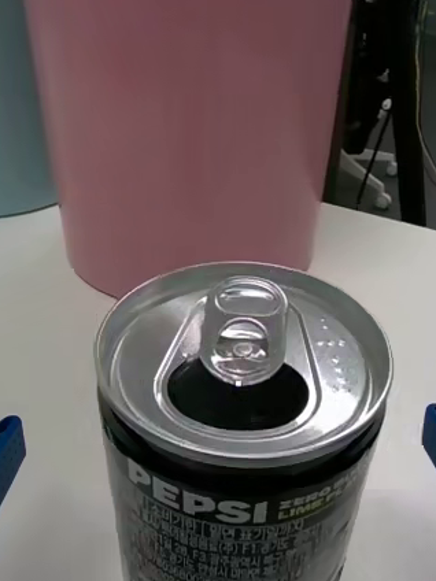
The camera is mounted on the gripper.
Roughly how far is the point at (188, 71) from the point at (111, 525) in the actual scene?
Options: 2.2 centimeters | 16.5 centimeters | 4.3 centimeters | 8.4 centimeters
16.5 centimeters
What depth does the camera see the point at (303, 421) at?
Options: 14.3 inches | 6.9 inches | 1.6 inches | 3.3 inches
3.3 inches
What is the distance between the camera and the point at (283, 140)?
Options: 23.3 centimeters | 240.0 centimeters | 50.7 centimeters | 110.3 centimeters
23.3 centimeters
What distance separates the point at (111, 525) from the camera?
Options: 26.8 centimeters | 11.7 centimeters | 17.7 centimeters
17.7 centimeters
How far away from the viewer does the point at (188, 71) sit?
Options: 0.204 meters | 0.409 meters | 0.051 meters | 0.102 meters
0.204 meters
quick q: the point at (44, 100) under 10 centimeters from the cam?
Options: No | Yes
No
